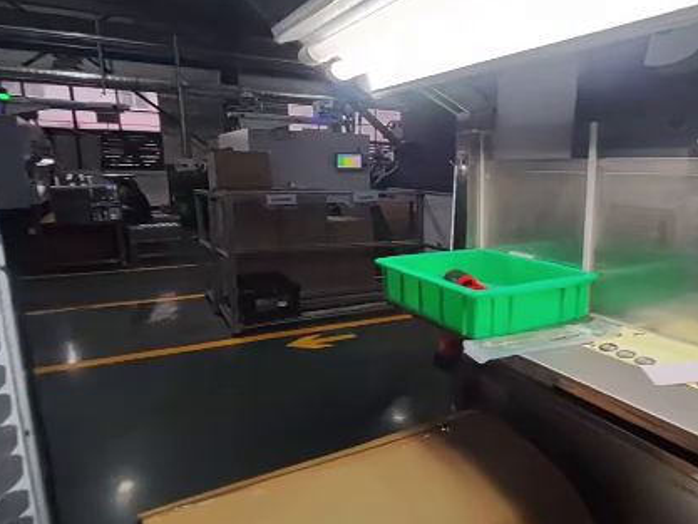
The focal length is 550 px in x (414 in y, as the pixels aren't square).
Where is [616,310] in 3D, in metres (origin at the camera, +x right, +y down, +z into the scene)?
(0.312, 0.076, 0.590)

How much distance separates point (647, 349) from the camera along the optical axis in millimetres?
480

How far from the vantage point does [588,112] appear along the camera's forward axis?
58.6 cm

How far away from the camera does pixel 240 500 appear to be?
2.062 ft

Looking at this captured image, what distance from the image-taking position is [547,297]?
566 mm

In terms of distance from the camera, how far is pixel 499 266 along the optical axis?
29.50 inches

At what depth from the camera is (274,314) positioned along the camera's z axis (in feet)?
13.26

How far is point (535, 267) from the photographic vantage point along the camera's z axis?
67.5 cm

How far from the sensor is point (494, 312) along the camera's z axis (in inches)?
21.43

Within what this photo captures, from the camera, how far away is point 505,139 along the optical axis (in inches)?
28.38

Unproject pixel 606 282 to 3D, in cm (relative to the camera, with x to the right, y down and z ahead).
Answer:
(29.8, 3.3, 58.9)
